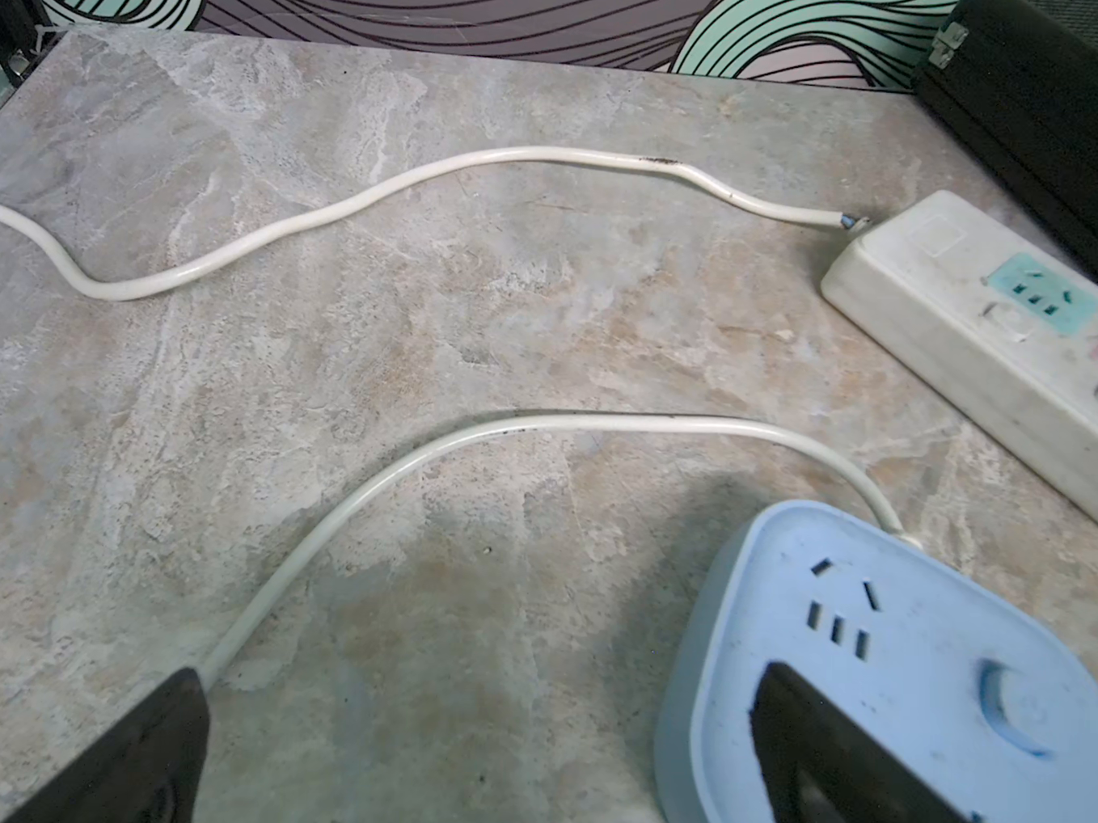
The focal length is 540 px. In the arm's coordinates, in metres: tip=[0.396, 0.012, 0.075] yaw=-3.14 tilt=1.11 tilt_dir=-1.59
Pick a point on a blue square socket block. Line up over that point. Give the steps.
Blue square socket block: at (1042, 292)
Where the gripper would land: (467, 729)
Gap right in the picture ≈ 0.237 m
Gap up in the picture ≈ 0.145 m
Picture right, in the arm's axes = (cos(yaw), sin(yaw)) = (cos(-3.14), sin(-3.14)) = (-1.000, -0.002)
Picture up, in the arm's axes = (-sin(yaw), cos(yaw)) = (0.002, -1.000)
Move = gap right × picture right + gap up × picture up = 0.237 × (-1.000, -0.002) + 0.145 × (0.002, -1.000) = (-0.237, -0.145) m
Target = tip + move = (0.396, 0.012) + (-0.237, -0.145) = (0.159, -0.133) m
Distance to move = √((-0.237)² + (-0.145)²) = 0.278 m
Lined up already (within 0.02 m)? 0.278 ≥ 0.02, so no
